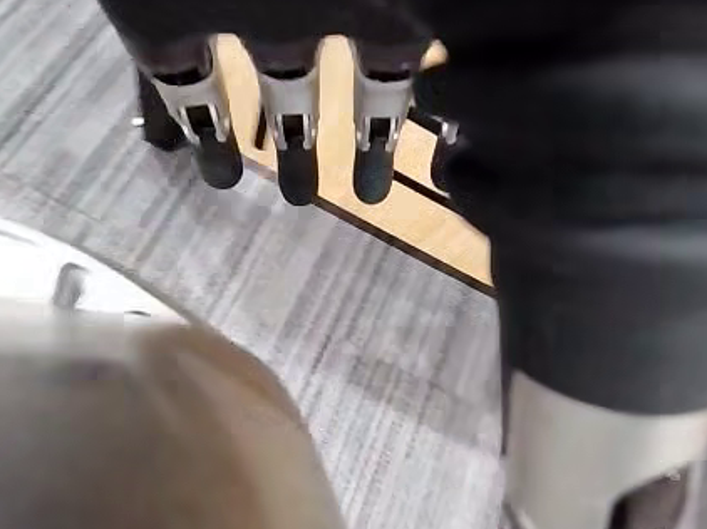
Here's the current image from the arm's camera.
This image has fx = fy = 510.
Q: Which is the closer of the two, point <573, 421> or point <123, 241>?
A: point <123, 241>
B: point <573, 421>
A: B
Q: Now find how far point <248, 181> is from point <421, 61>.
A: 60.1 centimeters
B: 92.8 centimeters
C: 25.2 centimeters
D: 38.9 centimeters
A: A
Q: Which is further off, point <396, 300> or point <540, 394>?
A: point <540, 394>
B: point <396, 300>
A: B
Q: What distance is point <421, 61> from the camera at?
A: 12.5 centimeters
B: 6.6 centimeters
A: A
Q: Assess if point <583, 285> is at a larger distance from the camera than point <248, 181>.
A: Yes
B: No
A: B
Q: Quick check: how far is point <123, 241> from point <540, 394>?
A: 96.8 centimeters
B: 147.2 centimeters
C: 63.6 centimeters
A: C
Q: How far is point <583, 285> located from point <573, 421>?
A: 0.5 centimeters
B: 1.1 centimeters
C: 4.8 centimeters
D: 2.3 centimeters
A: D
